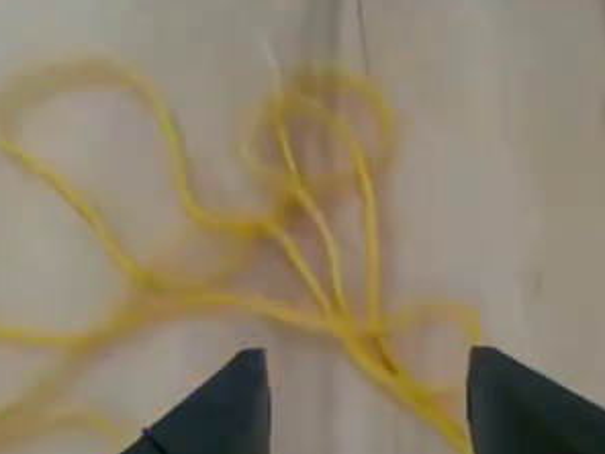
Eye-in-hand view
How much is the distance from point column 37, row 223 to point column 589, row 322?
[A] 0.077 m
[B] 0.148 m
B
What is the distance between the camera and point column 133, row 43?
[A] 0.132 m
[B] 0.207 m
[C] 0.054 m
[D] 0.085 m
B
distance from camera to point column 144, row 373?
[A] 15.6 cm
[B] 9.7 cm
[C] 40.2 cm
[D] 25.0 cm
A
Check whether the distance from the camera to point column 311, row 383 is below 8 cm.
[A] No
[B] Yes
A
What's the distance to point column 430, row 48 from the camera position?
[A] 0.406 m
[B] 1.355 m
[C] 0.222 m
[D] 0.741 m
C
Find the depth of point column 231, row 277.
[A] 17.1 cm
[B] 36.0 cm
A
